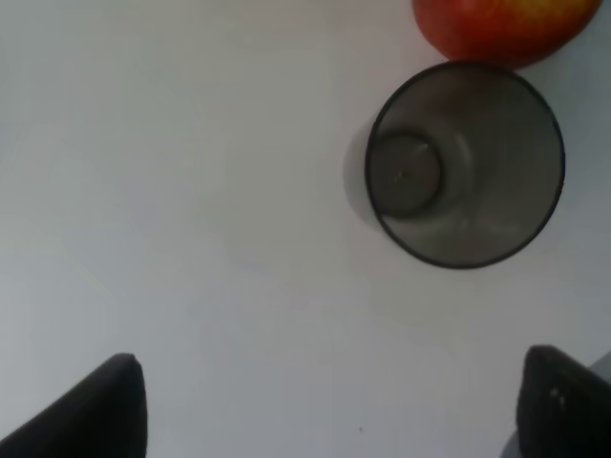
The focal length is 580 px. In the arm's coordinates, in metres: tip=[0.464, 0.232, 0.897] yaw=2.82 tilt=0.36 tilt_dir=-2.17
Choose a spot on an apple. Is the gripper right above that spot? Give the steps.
Apple: at (512, 33)
Spot straight below the gripper: (282, 271)
Error right in the image ~ 0.090 m
Error up in the image ~ 0.102 m
Image right, in the arm's axes = (cos(yaw), sin(yaw)) = (cos(2.82), sin(2.82)) = (-0.949, 0.316)
Image up, in the arm's axes = (-sin(yaw), cos(yaw)) = (-0.316, -0.949)
Move = error right * image right + error up * image up = 0.090 * (-0.949, 0.316) + 0.102 * (-0.316, -0.949) = (-0.118, -0.068) m
Goal = tip + move = (0.464, 0.232) + (-0.118, -0.068) = (0.346, 0.164) m
Length of the move = sqrt((-0.118)**2 + (-0.068)**2) = 0.136 m
Lined up (within 0.02 m)? 0.136 >= 0.02, so no
